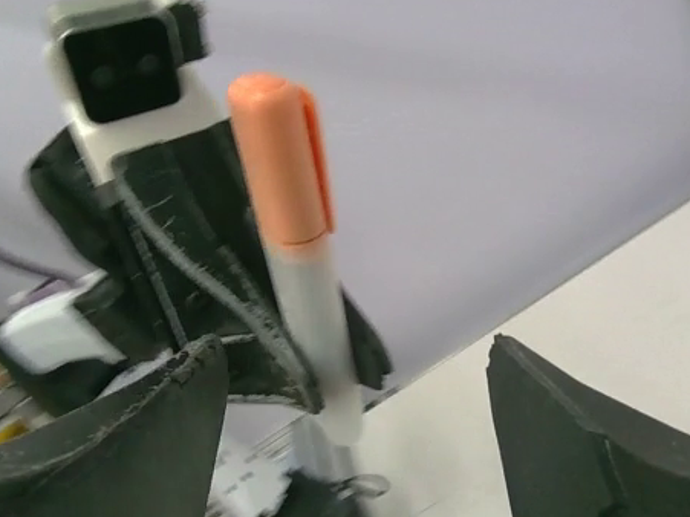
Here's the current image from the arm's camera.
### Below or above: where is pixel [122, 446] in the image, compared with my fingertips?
below

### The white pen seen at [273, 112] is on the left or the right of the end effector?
left

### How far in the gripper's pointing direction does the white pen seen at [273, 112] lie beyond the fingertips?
3.3 centimeters

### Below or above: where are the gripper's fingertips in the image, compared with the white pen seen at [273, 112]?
below

